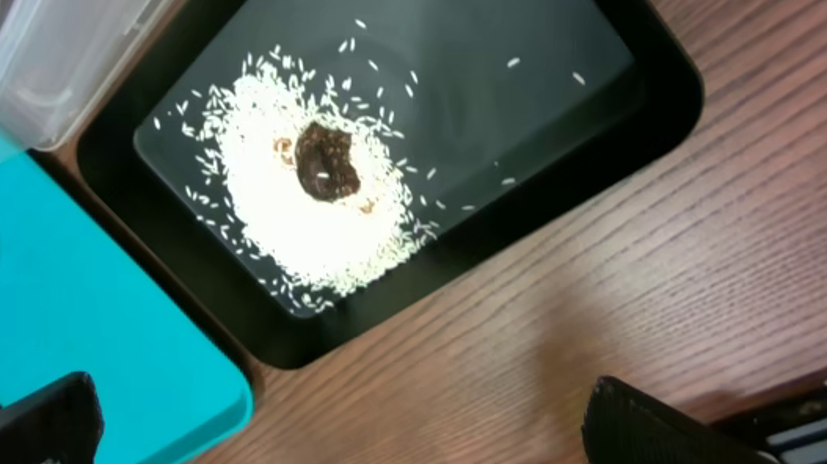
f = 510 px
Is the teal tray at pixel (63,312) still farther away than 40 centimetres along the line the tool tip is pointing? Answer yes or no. No
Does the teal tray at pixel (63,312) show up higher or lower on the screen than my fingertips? Higher
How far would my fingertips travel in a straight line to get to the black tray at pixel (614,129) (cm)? Roughly 21.4 centimetres
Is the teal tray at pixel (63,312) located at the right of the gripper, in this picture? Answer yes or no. No
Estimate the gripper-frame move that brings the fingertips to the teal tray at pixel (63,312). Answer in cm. 22.3 centimetres left, then 16.8 centimetres down, then 26.4 centimetres forward
